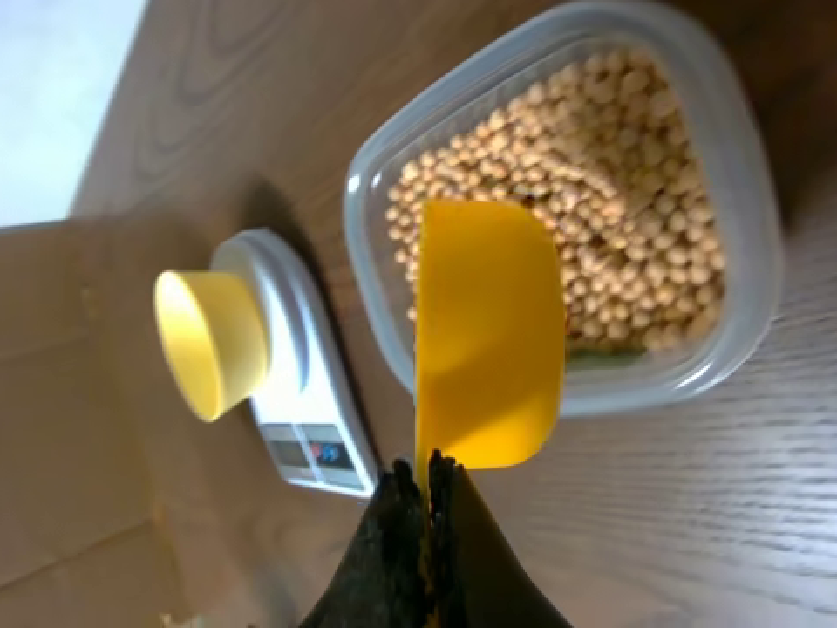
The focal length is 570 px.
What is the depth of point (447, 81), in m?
0.19
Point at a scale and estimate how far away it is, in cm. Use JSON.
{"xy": [306, 417], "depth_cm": 44.9}
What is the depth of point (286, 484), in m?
0.57
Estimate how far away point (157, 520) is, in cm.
110.4
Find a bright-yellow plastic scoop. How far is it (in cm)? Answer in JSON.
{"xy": [489, 281], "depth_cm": 10.9}
